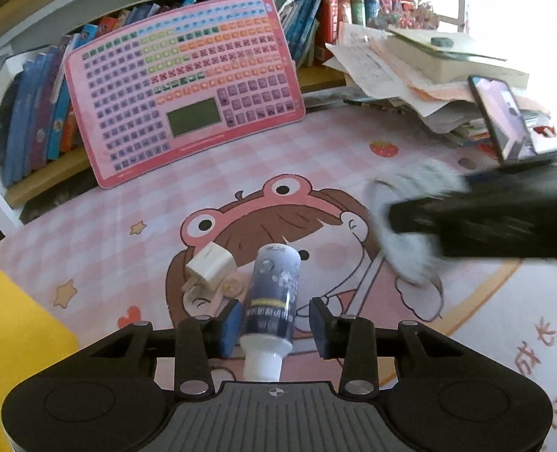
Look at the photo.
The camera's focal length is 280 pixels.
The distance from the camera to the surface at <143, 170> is 35 centimetres.
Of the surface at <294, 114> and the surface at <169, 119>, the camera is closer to the surface at <169, 119>.
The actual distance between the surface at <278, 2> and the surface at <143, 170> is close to 35 centimetres.
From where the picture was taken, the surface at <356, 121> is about 39 centimetres away.
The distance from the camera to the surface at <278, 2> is 36 centimetres.
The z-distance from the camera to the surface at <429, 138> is 35 centimetres.
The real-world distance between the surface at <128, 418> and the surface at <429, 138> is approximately 42 centimetres.
